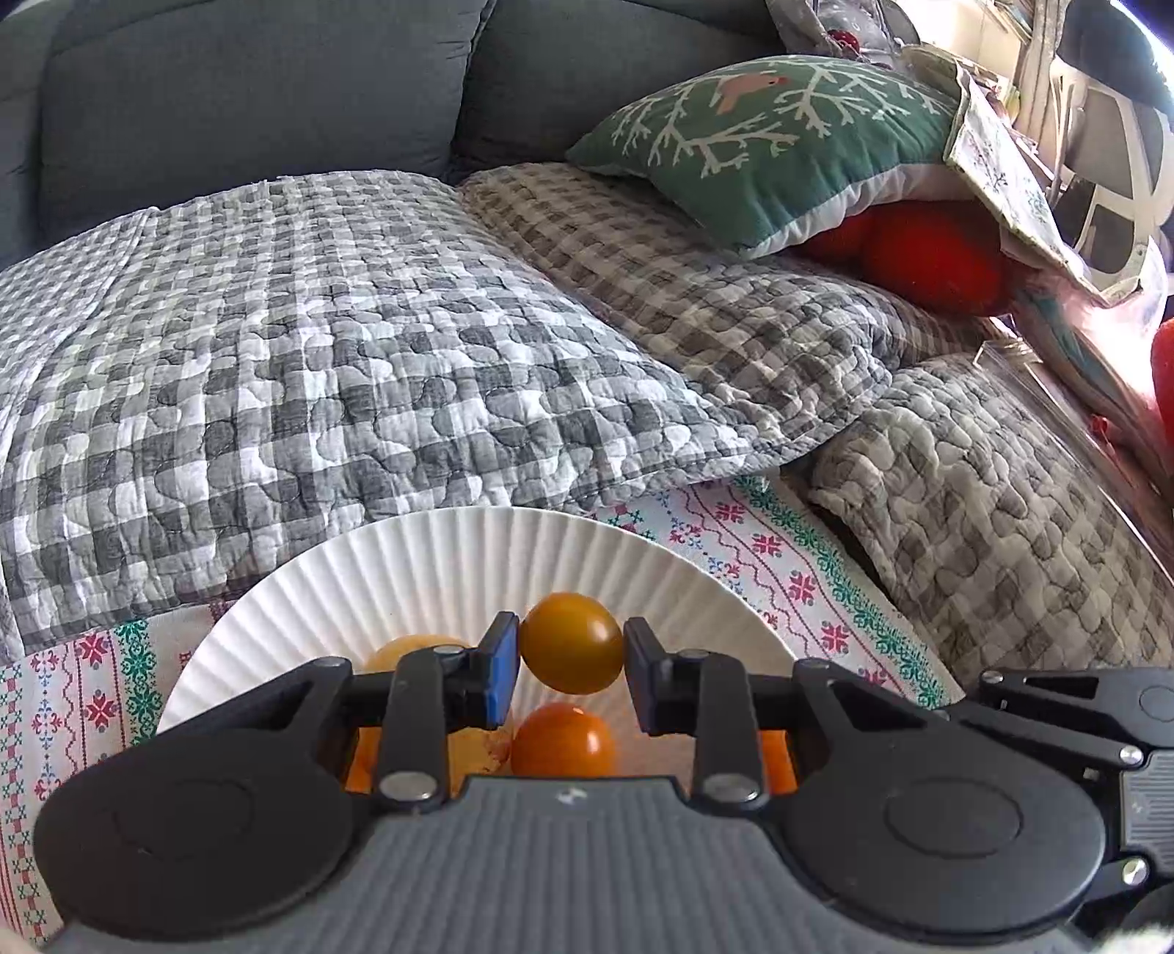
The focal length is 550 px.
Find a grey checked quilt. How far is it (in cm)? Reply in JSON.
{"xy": [234, 379], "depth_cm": 20.6}
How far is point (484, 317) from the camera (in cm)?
26.6
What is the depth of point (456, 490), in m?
0.218
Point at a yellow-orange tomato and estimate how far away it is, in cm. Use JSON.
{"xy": [569, 641], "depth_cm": 14.2}
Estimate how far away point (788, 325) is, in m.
0.295
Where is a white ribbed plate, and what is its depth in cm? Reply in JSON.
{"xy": [434, 571], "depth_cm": 18.6}
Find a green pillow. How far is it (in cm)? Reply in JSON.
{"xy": [768, 150], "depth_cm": 30.6}
